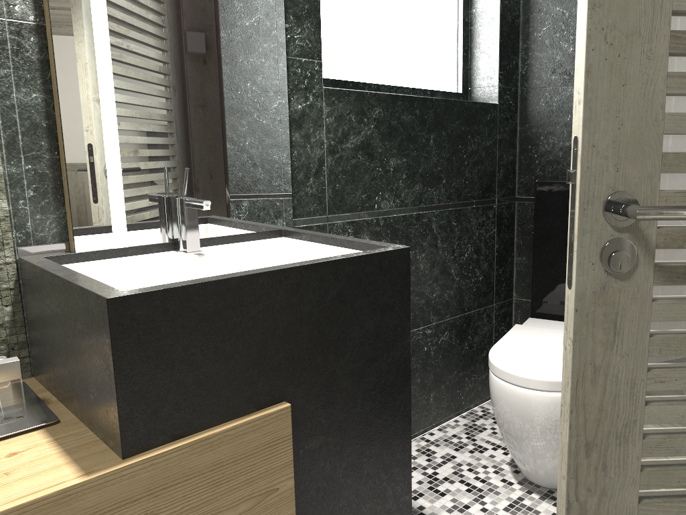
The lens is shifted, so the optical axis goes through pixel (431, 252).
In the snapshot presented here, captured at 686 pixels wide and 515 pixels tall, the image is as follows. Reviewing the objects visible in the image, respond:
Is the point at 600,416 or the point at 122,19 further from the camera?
the point at 122,19

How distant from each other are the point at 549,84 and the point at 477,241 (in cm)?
87

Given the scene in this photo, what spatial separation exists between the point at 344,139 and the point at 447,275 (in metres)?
0.86

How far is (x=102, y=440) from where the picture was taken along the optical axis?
121 cm

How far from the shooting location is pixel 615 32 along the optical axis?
953mm

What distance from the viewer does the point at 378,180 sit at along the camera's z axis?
236 cm

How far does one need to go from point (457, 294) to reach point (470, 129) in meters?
0.78

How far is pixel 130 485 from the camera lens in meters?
1.13

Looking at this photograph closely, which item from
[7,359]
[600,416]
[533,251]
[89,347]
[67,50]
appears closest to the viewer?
[600,416]

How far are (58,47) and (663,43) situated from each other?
142cm

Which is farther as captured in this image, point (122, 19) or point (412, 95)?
point (412, 95)

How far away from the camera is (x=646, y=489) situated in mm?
1127

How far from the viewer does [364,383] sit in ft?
5.20

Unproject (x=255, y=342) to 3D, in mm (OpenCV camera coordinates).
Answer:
(-396, 201, 1321)

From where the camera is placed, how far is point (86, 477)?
108cm

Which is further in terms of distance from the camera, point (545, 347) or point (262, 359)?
point (545, 347)

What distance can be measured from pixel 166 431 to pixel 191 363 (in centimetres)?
14

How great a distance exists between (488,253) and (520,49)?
1041 millimetres

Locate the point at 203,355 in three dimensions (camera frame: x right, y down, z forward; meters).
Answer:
(-0.48, 0.21, 1.23)

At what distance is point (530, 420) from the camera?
6.82ft

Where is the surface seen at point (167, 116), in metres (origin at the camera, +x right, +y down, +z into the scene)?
(-0.75, -0.39, 1.68)

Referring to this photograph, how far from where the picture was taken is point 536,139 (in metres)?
2.99

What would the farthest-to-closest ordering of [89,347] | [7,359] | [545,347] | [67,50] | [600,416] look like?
[545,347] > [67,50] > [7,359] > [89,347] > [600,416]
